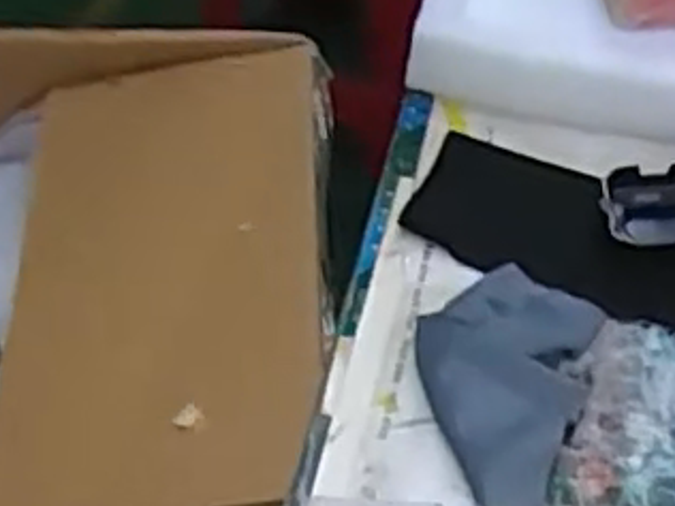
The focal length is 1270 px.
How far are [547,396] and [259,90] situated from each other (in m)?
0.336

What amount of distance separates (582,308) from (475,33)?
19.4 centimetres

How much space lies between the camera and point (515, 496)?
0.563 meters

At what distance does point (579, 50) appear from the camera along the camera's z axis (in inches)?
28.20

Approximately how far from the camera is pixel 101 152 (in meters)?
0.882

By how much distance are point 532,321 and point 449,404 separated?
5.9 centimetres

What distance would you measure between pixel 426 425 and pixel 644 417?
10.4 cm

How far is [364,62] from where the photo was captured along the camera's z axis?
67.87 inches

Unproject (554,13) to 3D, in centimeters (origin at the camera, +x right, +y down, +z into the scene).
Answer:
(12.8, -14.2, 73.8)

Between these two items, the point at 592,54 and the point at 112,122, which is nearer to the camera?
the point at 592,54

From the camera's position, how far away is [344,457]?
58.6cm

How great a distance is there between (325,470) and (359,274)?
4.93 inches

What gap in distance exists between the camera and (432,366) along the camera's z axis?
0.604 metres

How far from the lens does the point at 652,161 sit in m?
0.722

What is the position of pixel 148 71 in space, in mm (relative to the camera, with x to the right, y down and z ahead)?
(-131, -126, 890)

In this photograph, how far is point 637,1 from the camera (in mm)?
749

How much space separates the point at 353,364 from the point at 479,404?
0.066m

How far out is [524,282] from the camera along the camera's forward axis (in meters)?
0.623

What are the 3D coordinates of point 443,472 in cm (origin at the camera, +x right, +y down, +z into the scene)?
(4.8, 10.0, 57.6)
